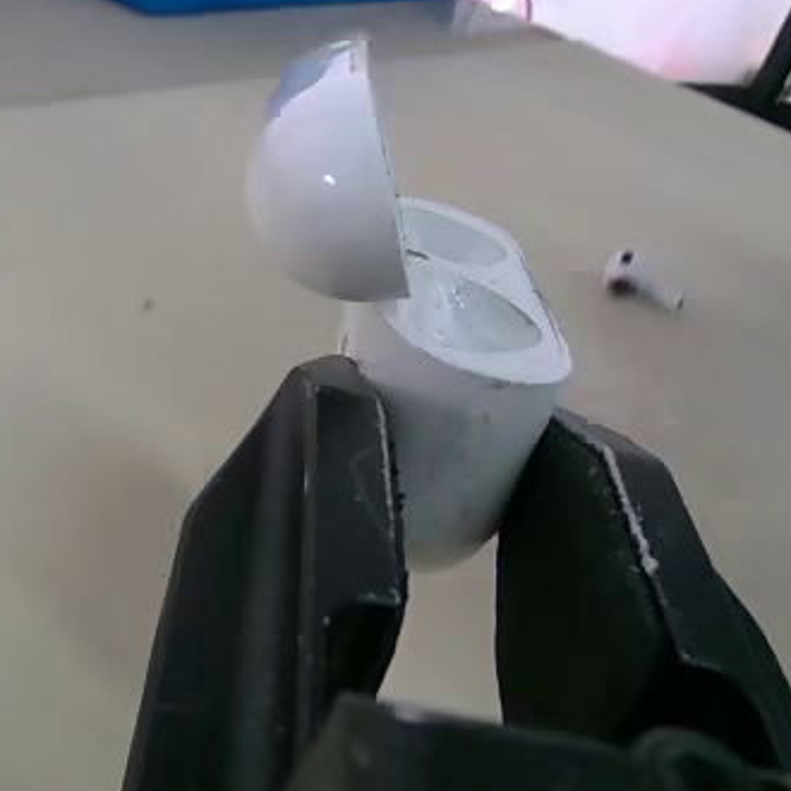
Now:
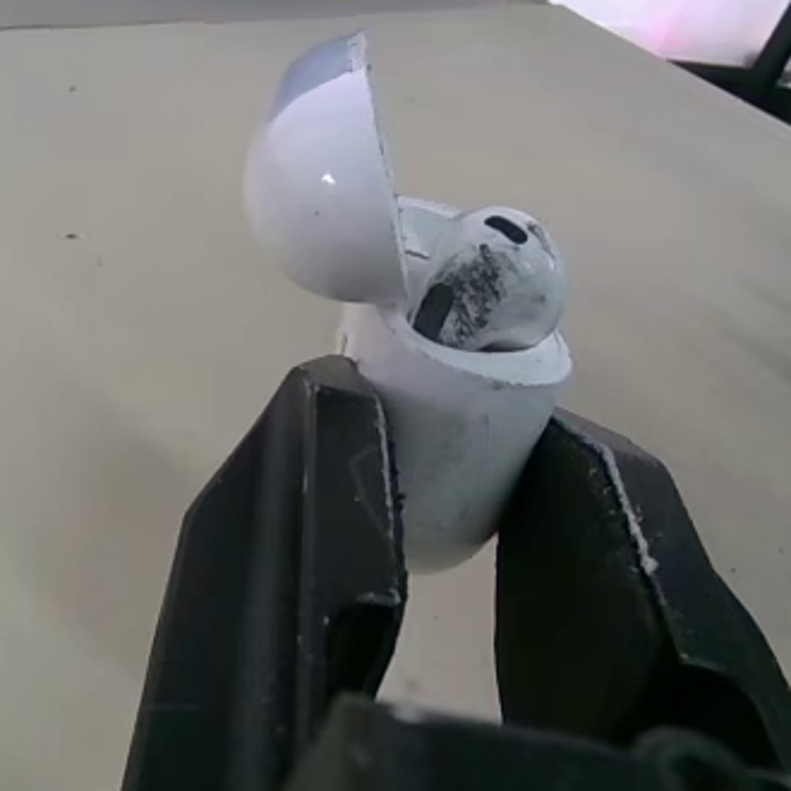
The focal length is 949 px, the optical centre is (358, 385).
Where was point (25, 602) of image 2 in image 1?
hidden
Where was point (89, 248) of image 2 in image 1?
[165, 319]
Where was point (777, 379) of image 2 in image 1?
out of view
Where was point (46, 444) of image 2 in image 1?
[156, 526]
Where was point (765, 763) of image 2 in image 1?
on the gripper
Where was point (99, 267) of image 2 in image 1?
[178, 338]
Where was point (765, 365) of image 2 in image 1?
out of view
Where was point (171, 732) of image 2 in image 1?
on the gripper
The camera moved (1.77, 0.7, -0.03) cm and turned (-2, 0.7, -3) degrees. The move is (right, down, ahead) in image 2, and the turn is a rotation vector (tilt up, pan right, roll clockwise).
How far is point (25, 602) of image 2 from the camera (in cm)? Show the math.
Match in image 1: hidden, so can't triangulate
Depth by eye ~ 14.9 cm
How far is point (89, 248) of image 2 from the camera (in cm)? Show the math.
Match in image 1: (165, 319)
Lens distortion: small
With the camera's turn undone = (165, 319) rotated by (2, -0.7, 3) degrees = (157, 275)
Shift in x = 157 - 89 = 68 px
Pixels from centre = 157 - 358 = -201 px
Depth = (focal length * move right - pixels from centre * move ahead) / shift = (949 * 1.77 - (-201) * (-0.03)) / 68 = (1679.73 - 6.03) / 68 = 1673.7 / 68 = 24.6 cm
